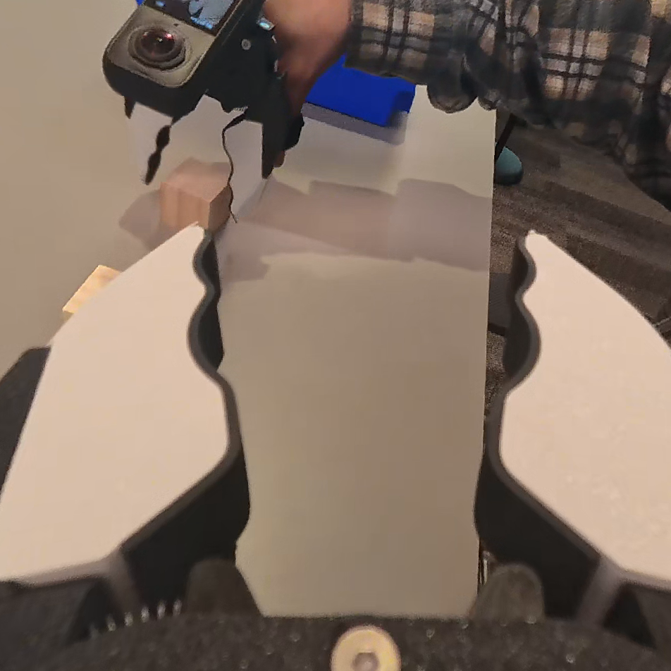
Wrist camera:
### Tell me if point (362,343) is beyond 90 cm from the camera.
no

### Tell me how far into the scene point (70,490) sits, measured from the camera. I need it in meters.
I'd estimate 0.072 m.

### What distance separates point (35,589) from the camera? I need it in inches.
The camera is 2.5 in from point (35,589).

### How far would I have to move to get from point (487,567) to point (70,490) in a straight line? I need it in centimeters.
My estimate is 30.0 cm.

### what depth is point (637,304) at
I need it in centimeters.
About 169.6 cm.

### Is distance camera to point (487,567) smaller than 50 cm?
yes

